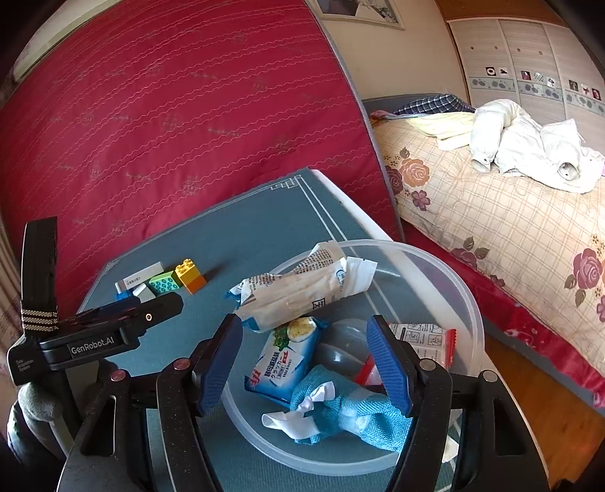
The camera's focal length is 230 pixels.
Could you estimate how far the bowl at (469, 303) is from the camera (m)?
Approximately 0.149 m

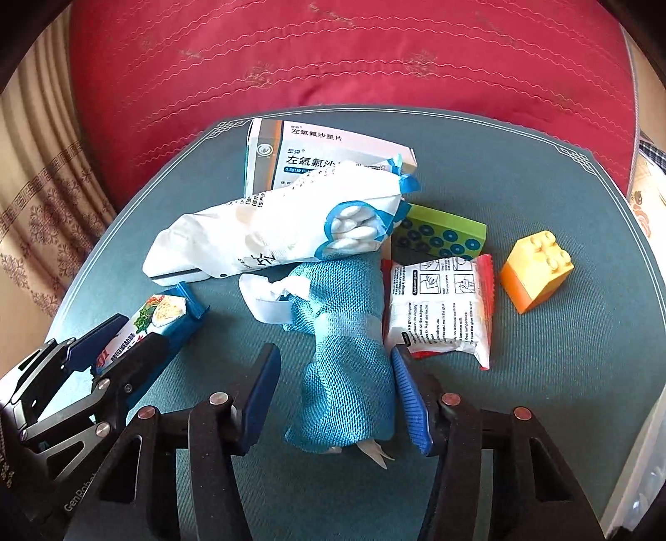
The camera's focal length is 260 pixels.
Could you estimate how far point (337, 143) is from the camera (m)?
Approximately 0.124 m

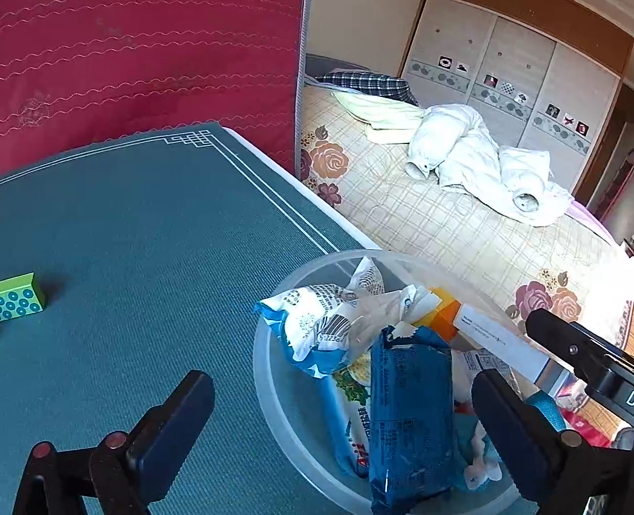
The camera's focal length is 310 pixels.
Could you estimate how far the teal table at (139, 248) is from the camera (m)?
Approximately 0.262 m

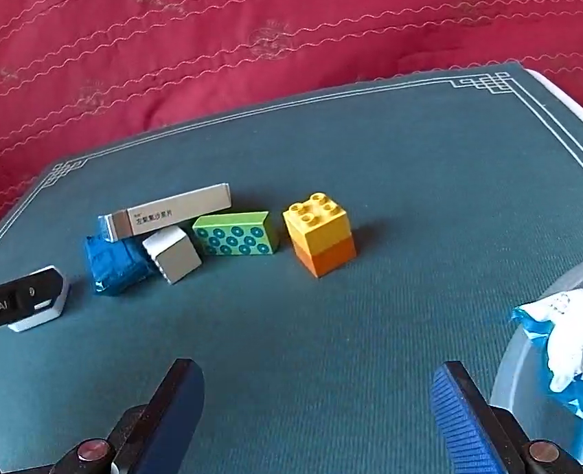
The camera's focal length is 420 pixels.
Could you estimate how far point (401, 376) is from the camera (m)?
Approximately 0.206 m

